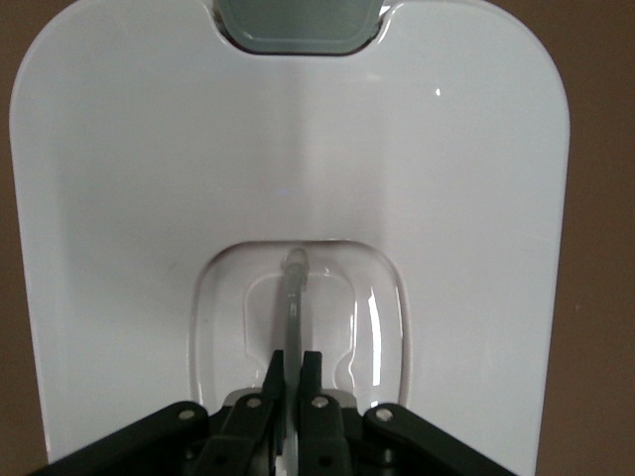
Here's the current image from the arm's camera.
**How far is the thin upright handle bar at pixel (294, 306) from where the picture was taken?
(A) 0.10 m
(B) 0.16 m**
B

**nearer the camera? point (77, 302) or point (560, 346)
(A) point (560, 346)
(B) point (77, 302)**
B

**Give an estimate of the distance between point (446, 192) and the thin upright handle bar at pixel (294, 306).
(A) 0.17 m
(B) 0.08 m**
B

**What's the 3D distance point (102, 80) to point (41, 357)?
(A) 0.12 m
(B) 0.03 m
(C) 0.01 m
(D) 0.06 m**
A

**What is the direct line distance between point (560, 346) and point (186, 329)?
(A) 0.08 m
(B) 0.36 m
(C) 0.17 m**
B

